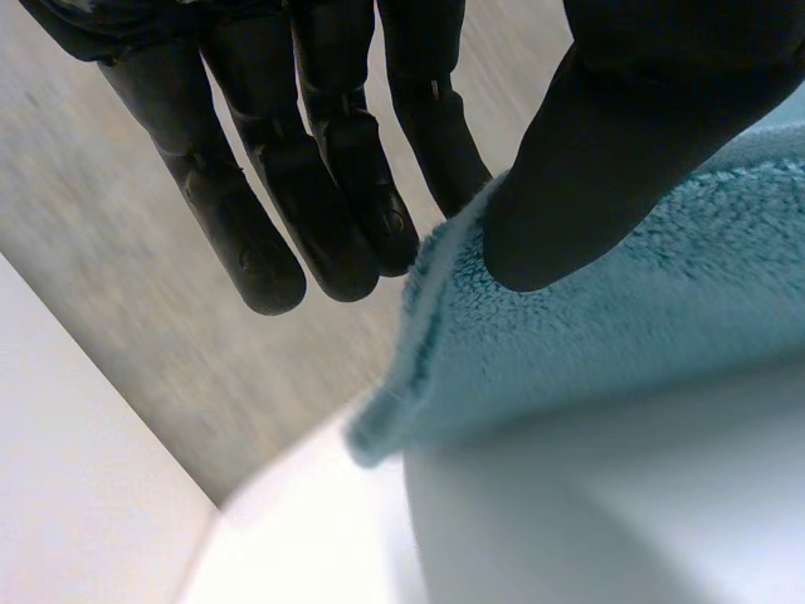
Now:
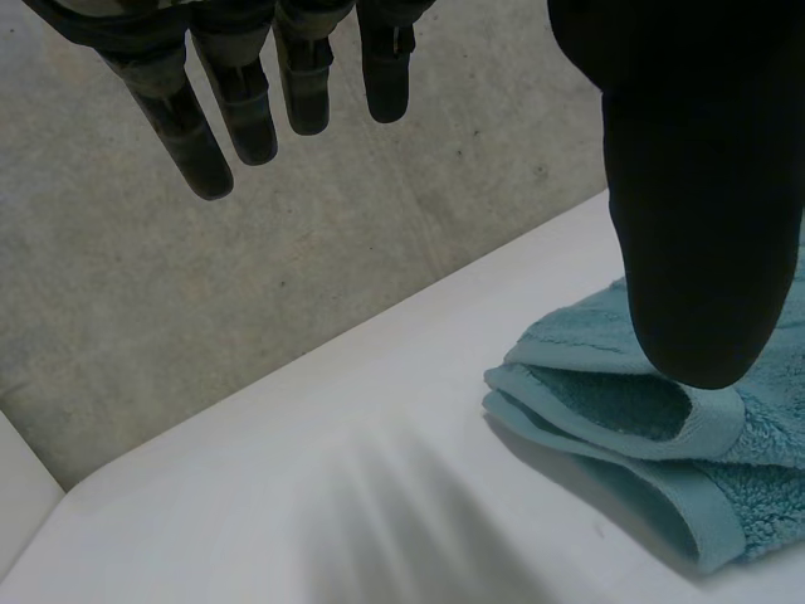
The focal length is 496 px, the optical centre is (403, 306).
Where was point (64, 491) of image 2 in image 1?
[217, 506]
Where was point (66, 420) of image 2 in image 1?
[209, 433]
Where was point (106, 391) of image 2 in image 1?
[244, 397]
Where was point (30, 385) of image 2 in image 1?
[171, 398]
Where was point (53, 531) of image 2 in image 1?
[218, 548]
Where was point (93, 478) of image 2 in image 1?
[245, 491]
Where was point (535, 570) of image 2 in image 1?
out of view
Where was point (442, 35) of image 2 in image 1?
out of view
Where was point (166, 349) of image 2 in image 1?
[299, 344]
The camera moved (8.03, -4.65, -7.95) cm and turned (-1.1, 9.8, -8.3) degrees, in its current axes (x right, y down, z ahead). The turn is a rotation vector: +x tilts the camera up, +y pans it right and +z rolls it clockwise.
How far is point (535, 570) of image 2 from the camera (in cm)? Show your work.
Match in image 1: out of view, so can't triangulate
Estimated depth: about 22.1 cm
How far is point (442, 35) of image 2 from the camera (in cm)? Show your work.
Match in image 1: out of view, so can't triangulate
Estimated depth: about 67.8 cm
